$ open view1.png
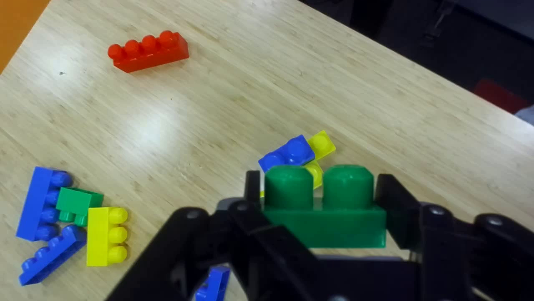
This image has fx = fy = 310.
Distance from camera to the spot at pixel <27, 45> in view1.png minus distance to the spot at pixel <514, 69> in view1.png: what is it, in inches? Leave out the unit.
-27.5
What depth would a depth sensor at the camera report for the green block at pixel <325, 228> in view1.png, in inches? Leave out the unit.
6.0
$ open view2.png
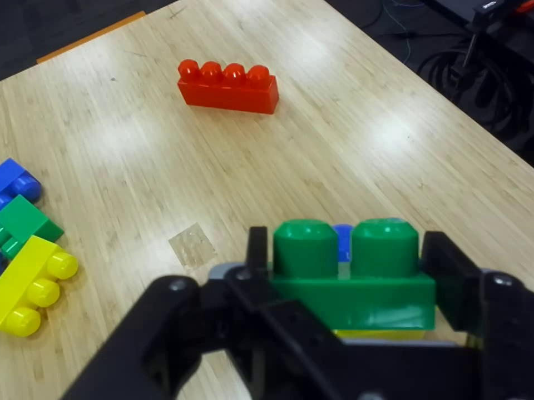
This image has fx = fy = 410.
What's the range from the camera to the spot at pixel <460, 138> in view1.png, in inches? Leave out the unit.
18.4
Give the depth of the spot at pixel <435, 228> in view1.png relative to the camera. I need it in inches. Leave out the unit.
4.2
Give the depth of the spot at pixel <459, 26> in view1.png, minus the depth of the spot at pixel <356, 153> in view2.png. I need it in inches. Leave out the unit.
36.0
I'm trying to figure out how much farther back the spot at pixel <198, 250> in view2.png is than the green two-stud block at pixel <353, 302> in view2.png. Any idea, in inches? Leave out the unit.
11.8
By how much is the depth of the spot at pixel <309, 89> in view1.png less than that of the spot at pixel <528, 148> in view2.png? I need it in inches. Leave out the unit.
5.5
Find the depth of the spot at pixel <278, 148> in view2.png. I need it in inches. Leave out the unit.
19.9
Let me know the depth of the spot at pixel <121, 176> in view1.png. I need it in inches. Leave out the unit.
22.1
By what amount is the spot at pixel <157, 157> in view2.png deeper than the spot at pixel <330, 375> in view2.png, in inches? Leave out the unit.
18.0
